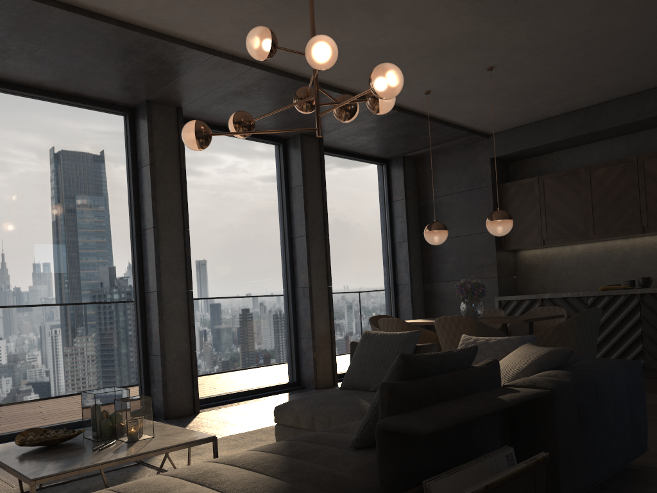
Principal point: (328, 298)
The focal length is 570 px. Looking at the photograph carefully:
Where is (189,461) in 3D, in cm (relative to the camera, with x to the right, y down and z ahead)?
(-80, 94, 326)

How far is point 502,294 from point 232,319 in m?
3.53

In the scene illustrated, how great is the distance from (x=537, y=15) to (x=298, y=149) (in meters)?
3.13

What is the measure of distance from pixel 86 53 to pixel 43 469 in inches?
127

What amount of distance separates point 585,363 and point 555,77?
3643 mm

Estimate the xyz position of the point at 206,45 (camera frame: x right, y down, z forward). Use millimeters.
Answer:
(-946, -1970, 4410)

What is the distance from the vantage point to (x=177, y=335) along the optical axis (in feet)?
17.9

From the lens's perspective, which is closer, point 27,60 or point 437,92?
point 27,60

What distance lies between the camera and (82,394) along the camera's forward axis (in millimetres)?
3193

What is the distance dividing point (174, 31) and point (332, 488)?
360cm

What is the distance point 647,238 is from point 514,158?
76.2 inches

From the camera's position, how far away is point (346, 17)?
4111mm

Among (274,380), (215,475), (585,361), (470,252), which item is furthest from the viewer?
(470,252)

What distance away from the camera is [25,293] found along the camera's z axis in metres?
4.79

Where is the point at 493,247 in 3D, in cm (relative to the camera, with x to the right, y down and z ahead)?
(214, -66, 737)

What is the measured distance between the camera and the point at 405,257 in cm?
800

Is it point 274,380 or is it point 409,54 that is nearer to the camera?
point 409,54

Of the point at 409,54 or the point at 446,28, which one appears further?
the point at 409,54

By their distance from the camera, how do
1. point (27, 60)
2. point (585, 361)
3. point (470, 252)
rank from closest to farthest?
1. point (585, 361)
2. point (27, 60)
3. point (470, 252)

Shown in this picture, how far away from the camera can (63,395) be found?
4970mm

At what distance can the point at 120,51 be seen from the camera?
432cm

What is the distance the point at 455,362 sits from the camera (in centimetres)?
240

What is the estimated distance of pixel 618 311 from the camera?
6218 mm
